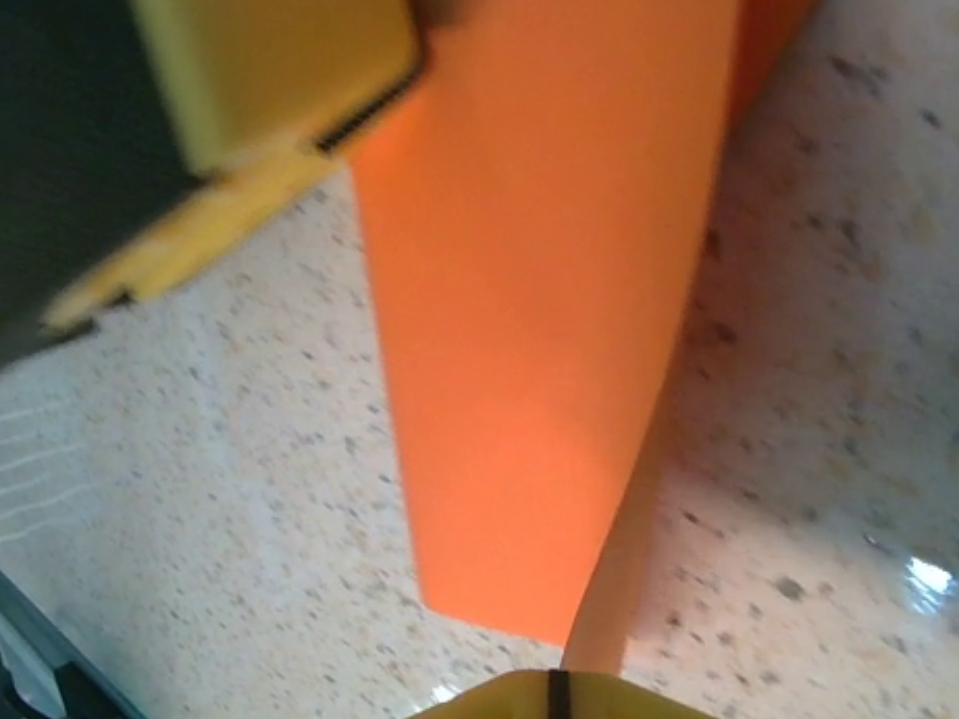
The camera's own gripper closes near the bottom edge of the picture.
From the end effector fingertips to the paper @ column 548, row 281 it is 58 millimetres.
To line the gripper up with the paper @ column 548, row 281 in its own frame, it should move 2 millimetres to the left and 38 millimetres up.
